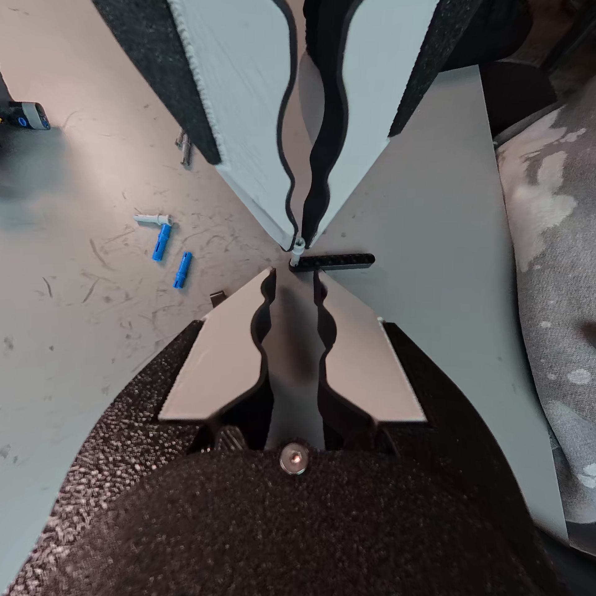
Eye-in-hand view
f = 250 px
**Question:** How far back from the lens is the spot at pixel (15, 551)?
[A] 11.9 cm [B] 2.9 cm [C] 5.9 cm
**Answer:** [A]

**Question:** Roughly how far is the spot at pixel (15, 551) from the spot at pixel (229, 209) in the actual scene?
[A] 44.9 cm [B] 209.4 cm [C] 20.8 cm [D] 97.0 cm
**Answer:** [C]

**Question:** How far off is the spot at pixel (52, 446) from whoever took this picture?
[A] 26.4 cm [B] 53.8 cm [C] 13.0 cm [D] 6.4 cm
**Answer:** [C]

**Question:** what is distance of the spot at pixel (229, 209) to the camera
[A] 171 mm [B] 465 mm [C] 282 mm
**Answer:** [A]

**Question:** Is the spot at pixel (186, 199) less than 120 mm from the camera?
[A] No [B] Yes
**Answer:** [A]

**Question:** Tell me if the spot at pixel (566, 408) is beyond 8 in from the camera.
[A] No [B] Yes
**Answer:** [A]

